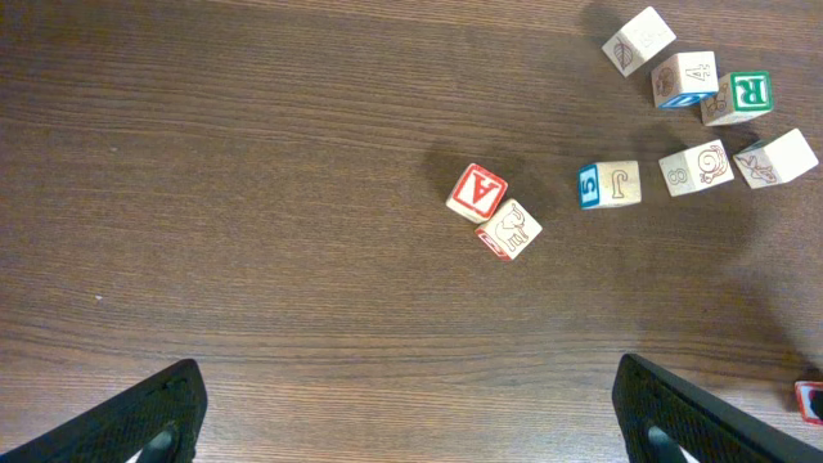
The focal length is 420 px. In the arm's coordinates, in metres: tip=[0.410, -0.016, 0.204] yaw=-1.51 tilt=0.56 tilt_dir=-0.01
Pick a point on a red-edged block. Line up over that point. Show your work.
Red-edged block: pixel (476, 197)
Going straight down, the gripper lands at: (397, 308)
Gap right in the picture ≈ 0.053 m
Gap up in the picture ≈ 0.077 m
Picture right, in the arm's axes = (cos(yaw), sin(yaw)) = (cos(-1.51), sin(-1.51)) = (0.061, -0.998)
Picture up, in the arm's axes = (-sin(yaw), cos(yaw)) = (0.998, 0.061)
Move = gap right × picture right + gap up × picture up = 0.053 × (0.061, -0.998) + 0.077 × (0.998, 0.061) = (0.080, -0.048) m
New position = tip + move = (0.410, -0.016) + (0.080, -0.048) = (0.490, -0.064) m
Distance to move = √(0.080² + (-0.048)²) = 0.093 m
Lined up already (within 0.02 m)? 0.093 ≥ 0.02, so no
